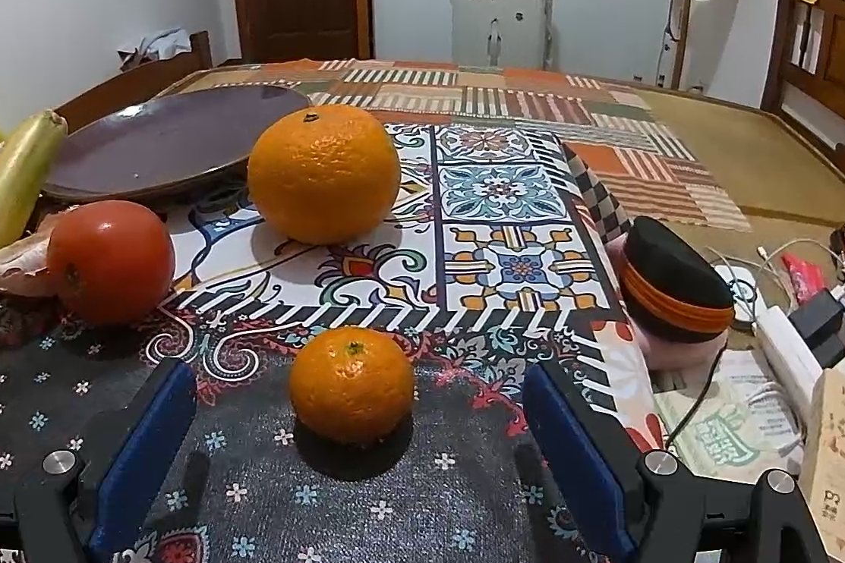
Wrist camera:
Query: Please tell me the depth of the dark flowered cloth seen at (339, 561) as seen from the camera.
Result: That's 9.4 cm.
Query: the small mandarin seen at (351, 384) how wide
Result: I'd estimate 3.3 cm.
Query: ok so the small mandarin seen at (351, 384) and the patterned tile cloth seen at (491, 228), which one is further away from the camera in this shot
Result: The patterned tile cloth is farther.
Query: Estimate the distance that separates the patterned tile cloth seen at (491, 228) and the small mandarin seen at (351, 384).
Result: Roughly 12.7 cm in a straight line.
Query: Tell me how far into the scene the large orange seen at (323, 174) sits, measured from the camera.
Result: 17.9 cm or so.
